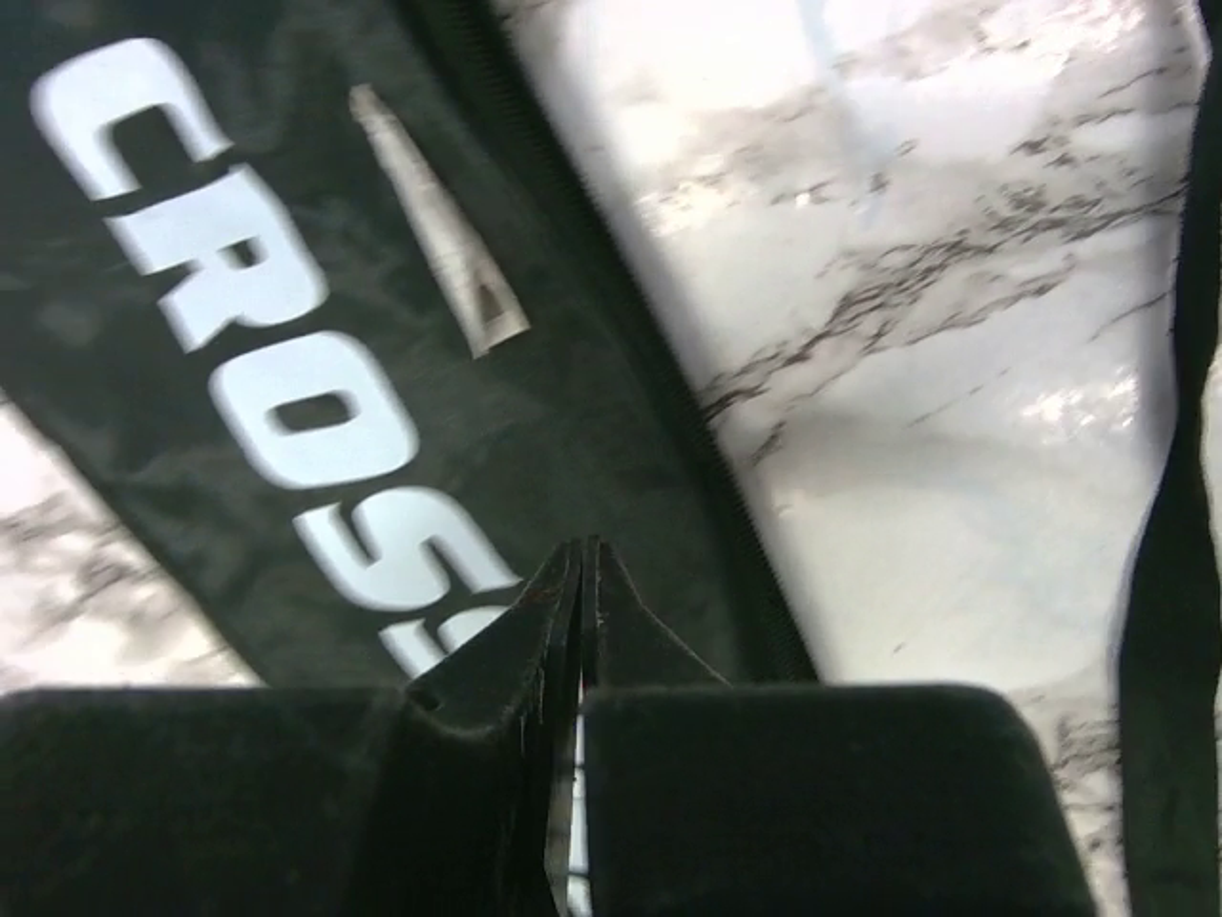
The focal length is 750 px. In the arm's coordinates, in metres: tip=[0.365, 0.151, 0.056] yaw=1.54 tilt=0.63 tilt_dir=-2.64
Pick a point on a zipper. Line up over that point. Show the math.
Zipper: pixel (461, 37)
Going straight down, the gripper lands at: (647, 490)
Gap right in the image ≈ -0.040 m
Gap up in the image ≈ 0.101 m
Image right, in the arm's axes = (cos(yaw), sin(yaw)) = (cos(1.54), sin(1.54)) = (0.031, 1.000)
Image up, in the arm's axes = (-sin(yaw), cos(yaw)) = (-1.000, 0.031)
Move = gap right × image right + gap up × image up = -0.040 × (0.031, 1.000) + 0.101 × (-1.000, 0.031) = (-0.102, -0.037) m
New position = tip + move = (0.365, 0.151) + (-0.102, -0.037) = (0.263, 0.114) m
Distance to move = √((-0.102)² + (-0.037)²) = 0.109 m
Already lined up (within 0.02 m)? 0.109 ≥ 0.02, so no
